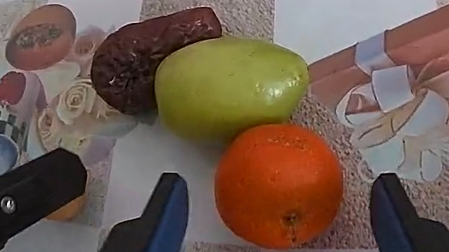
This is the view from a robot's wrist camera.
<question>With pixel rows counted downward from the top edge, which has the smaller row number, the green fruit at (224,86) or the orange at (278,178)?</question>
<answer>the green fruit</answer>
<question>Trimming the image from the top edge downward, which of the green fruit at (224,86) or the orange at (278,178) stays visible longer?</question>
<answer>the orange</answer>
